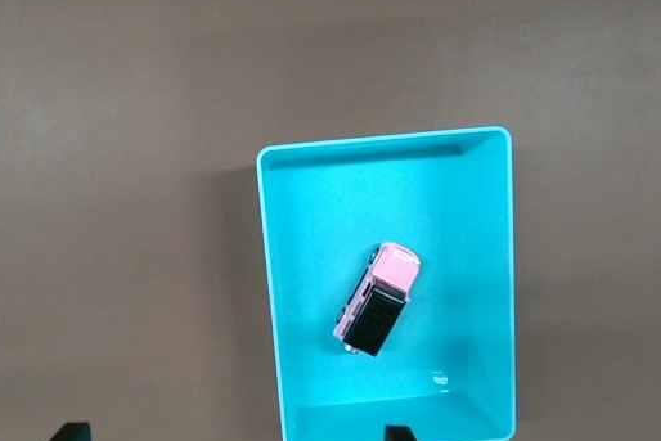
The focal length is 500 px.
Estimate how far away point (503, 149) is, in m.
0.472
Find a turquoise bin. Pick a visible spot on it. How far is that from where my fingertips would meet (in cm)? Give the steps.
Where the fingertips would meet: at (242, 436), depth ~ 16.4 cm
Turquoise bin: at (431, 192), depth ~ 57.4 cm
Forward = object depth - fingertip depth = 57.4 - 16.4 = 41.0 cm
Right of the fingertips ~ 19.1 cm
Down from the fingertips ~ -13.3 cm
Straight-line distance = sqrt(forward**2 + right**2 + down**2) = sqrt(41.0**2 + 19.1**2 + (-13.3)**2) = 47.1 cm
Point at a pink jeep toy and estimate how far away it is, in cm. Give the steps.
Position in the image: (365, 323)
Edge pixels: (349, 351), (406, 248)
Apparent size = sqrt((406 - 349)**2 + (351 - 248)**2) = 118 px
True size ~ 13.3 cm
Depth = focal length * true size / apparent size = 500 * 13.3 / 118 = 56.4 cm
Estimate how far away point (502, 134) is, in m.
0.468
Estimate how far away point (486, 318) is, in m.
0.541
